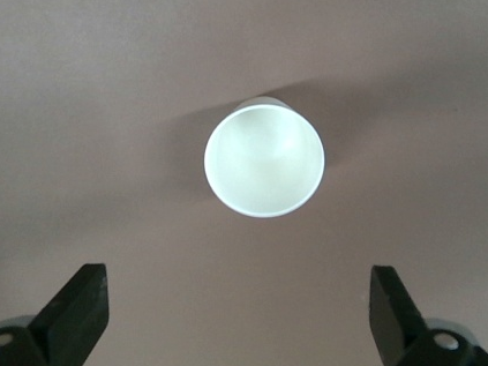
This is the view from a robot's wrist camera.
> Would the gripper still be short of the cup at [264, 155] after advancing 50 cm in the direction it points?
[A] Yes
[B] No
B
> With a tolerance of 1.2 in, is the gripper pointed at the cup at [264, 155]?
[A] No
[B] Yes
B
